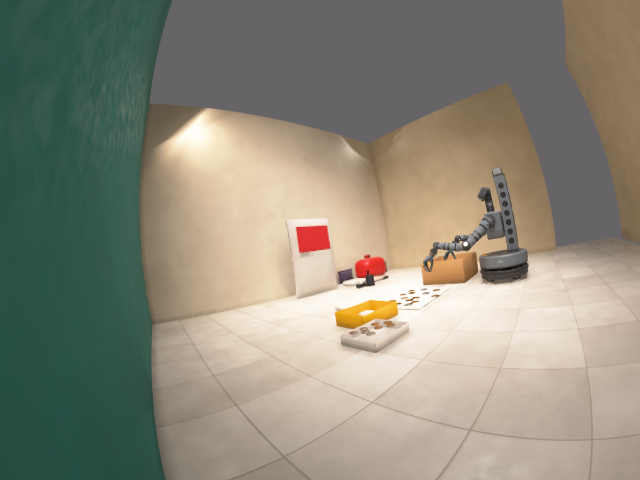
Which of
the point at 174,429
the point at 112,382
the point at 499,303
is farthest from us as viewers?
the point at 499,303

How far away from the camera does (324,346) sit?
1.103 metres

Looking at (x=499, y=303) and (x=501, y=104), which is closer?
(x=499, y=303)

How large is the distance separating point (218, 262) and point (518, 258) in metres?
2.740

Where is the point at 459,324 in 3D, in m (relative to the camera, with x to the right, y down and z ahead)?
(0.683, 0.414, 1.002)

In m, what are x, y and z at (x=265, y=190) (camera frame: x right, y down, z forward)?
(-0.660, -0.599, 2.843)

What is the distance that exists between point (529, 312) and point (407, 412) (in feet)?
2.842

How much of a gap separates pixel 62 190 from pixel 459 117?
159.90 inches

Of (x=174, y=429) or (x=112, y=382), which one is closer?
(x=112, y=382)

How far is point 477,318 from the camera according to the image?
1.002 m

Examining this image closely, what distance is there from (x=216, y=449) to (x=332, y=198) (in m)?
3.349

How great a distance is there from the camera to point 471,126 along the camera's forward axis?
2.789m

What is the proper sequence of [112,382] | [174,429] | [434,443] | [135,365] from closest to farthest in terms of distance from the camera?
[112,382], [434,443], [174,429], [135,365]

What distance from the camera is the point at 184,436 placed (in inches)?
17.00

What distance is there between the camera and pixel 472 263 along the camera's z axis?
2031mm

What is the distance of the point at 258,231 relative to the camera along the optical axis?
106.93 inches

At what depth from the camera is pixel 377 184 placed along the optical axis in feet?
14.033

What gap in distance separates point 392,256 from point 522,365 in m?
3.720

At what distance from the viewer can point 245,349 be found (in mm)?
1164

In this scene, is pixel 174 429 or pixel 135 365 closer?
pixel 174 429

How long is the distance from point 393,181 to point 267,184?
2256 mm

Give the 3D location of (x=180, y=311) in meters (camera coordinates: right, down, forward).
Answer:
(-1.369, 0.702, 2.037)

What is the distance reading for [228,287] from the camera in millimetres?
2398
